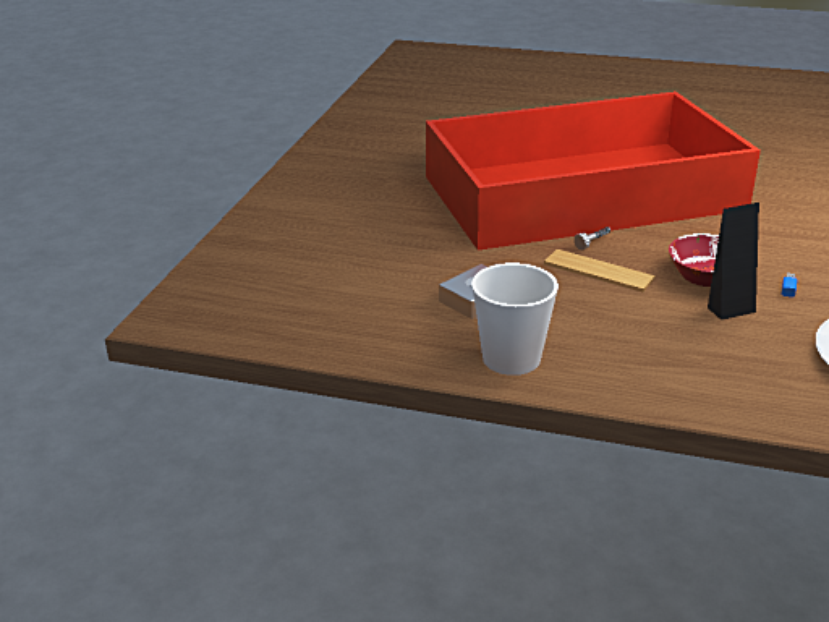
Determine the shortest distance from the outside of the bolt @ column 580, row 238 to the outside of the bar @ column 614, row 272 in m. Around 0.017 m.
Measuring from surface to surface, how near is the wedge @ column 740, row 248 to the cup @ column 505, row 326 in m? Around 0.191 m.
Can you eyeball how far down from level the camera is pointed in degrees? Around 32 deg.
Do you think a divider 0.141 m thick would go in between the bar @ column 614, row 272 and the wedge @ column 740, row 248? No.
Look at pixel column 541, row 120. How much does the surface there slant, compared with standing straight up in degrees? Around 0 deg.
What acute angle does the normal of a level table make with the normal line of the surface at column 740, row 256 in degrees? Around 78 deg.
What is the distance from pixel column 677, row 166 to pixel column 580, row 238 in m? Around 0.150 m.
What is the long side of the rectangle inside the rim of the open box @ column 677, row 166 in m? Around 0.343 m.
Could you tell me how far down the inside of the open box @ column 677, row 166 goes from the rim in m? Around 0.073 m.
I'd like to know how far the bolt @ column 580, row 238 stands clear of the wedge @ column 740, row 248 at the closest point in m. Around 0.166 m.
